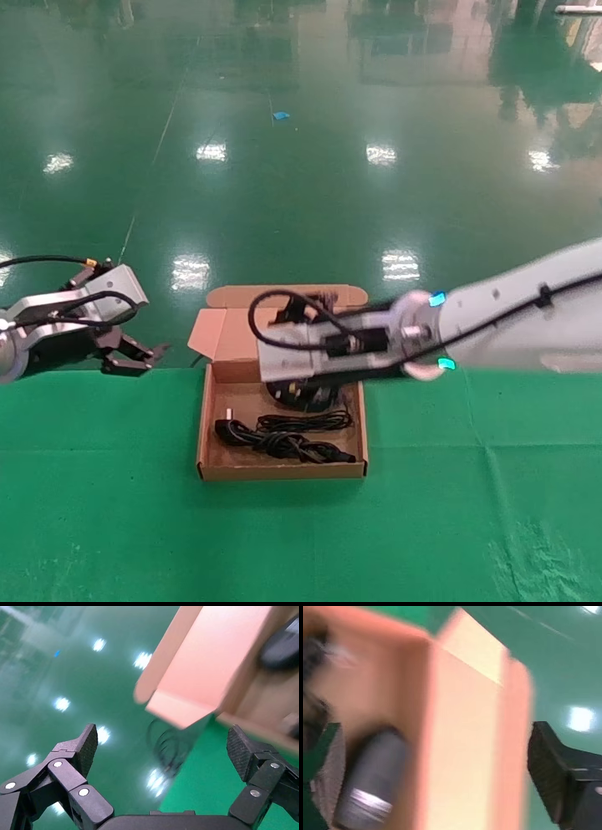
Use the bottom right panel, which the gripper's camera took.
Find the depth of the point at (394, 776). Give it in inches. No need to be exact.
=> 14 inches
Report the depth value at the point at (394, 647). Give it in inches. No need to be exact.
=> 15 inches
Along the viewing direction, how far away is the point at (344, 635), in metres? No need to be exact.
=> 0.34 metres
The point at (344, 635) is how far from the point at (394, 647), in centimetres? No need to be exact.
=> 6 centimetres
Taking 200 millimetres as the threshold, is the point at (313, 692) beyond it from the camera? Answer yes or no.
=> yes
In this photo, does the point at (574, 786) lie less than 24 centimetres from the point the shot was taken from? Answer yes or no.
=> yes
